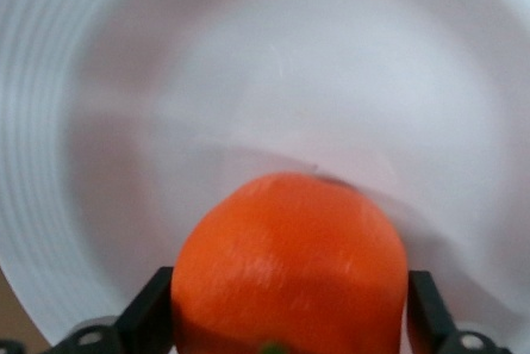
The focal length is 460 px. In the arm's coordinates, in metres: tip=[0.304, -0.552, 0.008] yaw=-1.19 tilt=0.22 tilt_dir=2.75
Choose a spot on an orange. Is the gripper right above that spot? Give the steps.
Orange: at (288, 290)
Spot straight below the gripper: (295, 302)
Offset right in the picture ≈ 0.007 m
Offset up in the picture ≈ 0.031 m
Picture right, in the arm's axes = (cos(yaw), sin(yaw)) = (cos(-1.19), sin(-1.19)) = (0.372, -0.928)
Picture up, in the arm's axes = (-sin(yaw), cos(yaw)) = (0.928, 0.372)
Move = offset right × picture right + offset up × picture up = 0.007 × (0.372, -0.928) + 0.031 × (0.928, 0.372) = (0.031, 0.005) m
New position = tip + move = (0.304, -0.552) + (0.031, 0.005) = (0.335, -0.547) m
Distance to move = √(0.031² + 0.005²) = 0.031 m
Lined up (within 0.02 m)? 0.031 ≥ 0.02, so no
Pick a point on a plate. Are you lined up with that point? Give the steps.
Plate: at (332, 16)
Spot straight below the gripper: (295, 302)
Offset right in the picture ≈ 0.014 m
Offset up in the picture ≈ 0.100 m
Picture right, in the arm's axes = (cos(yaw), sin(yaw)) = (cos(-1.19), sin(-1.19)) = (0.372, -0.928)
Picture up, in the arm's axes = (-sin(yaw), cos(yaw)) = (0.928, 0.372)
Move = offset right × picture right + offset up × picture up = 0.014 × (0.372, -0.928) + 0.100 × (0.928, 0.372) = (0.098, 0.024) m
New position = tip + move = (0.304, -0.552) + (0.098, 0.024) = (0.402, -0.528) m
Distance to move = √(0.098² + 0.024²) = 0.101 m
Lined up (within 0.02 m)? 0.101 ≥ 0.02, so no
